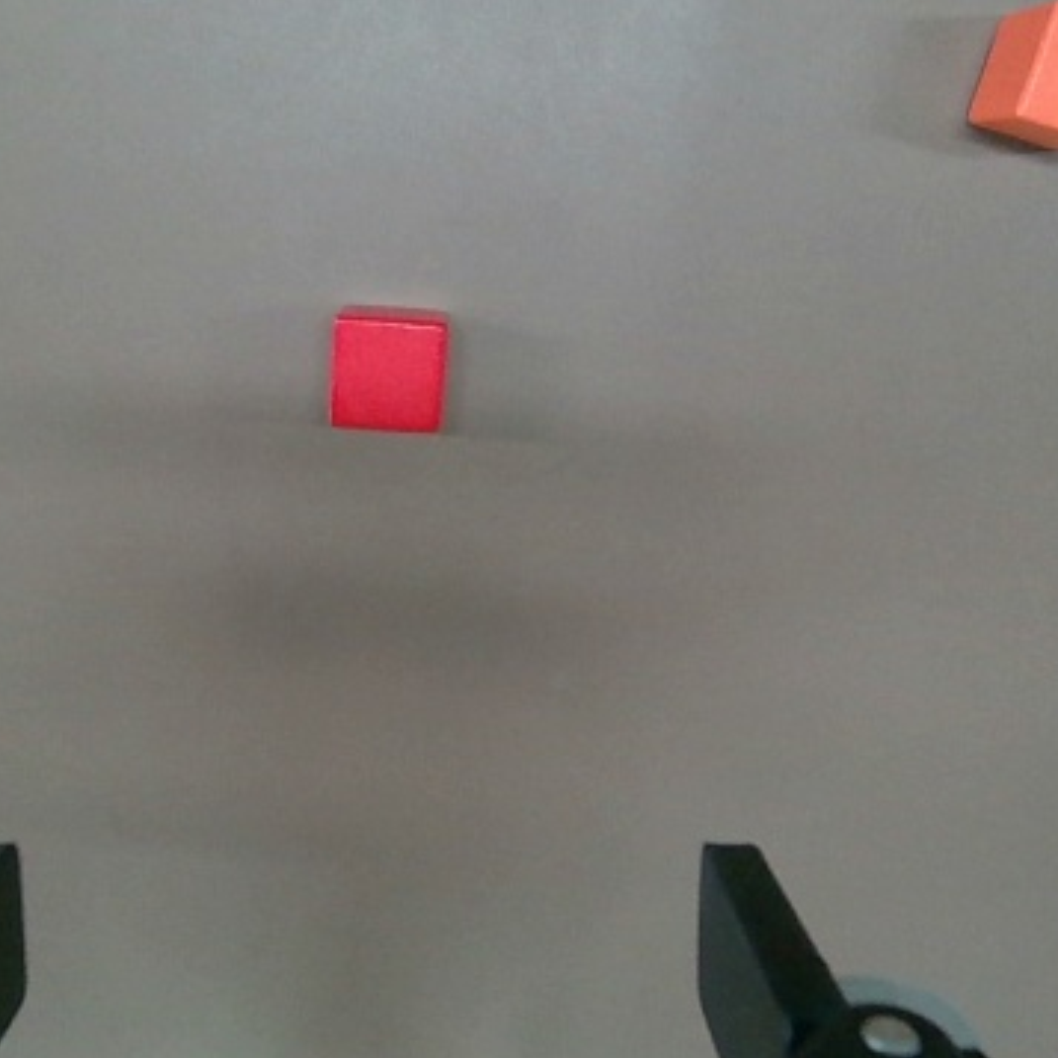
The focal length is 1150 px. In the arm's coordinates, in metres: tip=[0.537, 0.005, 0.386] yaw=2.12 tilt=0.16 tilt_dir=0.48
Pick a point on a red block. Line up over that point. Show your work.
Red block: at (389, 351)
Spot straight below the gripper: (420, 386)
Error right in the image ≈ -0.013 m
Error up in the image ≈ 0.016 m
Image right, in the arm's axes = (cos(yaw), sin(yaw)) = (cos(2.12), sin(2.12)) = (-0.522, 0.853)
Image up, in the arm's axes = (-sin(yaw), cos(yaw)) = (-0.853, -0.522)
Move = error right × image right + error up × image up = -0.013 × (-0.522, 0.853) + 0.016 × (-0.853, -0.522) = (-0.007, -0.019) m
New position = tip + move = (0.537, 0.005) + (-0.007, -0.019) = (0.530, -0.014) m
Length of the move = √((-0.007)² + (-0.019)²) = 0.02025 m
Lined up already (within 0.02 m)? 0.02025 ≥ 0.02, so no
